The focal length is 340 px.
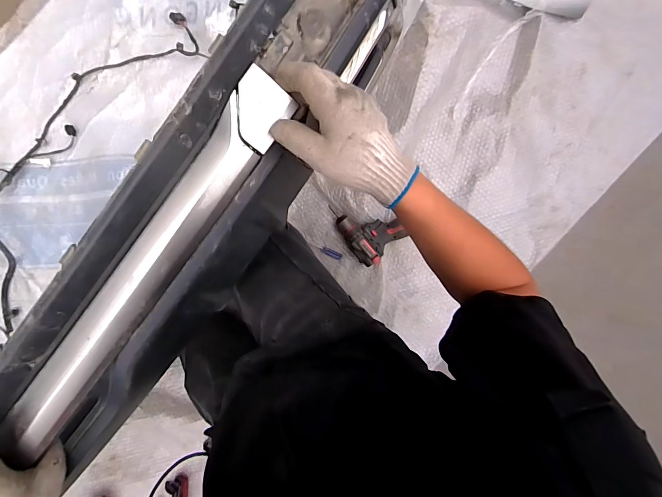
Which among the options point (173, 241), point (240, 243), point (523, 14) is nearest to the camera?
point (173, 241)

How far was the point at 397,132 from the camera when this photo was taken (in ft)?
2.615

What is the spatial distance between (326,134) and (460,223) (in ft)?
0.553

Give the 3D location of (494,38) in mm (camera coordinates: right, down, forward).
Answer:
(385, -492, 816)

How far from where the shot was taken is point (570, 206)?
2.840ft

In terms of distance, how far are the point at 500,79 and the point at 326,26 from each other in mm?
657

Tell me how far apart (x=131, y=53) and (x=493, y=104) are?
2.890 feet

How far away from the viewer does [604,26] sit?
33.84 inches

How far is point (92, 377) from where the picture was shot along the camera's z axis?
35.3 centimetres

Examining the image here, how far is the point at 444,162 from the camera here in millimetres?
858

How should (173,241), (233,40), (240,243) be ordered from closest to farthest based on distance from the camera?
1. (233,40)
2. (173,241)
3. (240,243)

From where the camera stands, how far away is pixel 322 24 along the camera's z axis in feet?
1.159

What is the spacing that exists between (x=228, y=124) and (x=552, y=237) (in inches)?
33.30

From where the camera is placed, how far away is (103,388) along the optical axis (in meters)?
0.378

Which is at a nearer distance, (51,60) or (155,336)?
(155,336)

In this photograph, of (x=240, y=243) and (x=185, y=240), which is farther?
(x=240, y=243)

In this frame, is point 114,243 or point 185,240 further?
point 185,240

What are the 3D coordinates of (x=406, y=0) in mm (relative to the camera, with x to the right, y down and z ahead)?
(167, -550, 769)

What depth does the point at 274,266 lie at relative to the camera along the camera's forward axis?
0.551m

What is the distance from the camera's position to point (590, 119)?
33.38 inches

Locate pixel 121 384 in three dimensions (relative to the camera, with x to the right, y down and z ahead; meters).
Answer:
(-0.232, 0.151, 0.376)

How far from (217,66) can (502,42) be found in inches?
31.33

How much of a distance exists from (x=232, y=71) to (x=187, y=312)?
249 millimetres
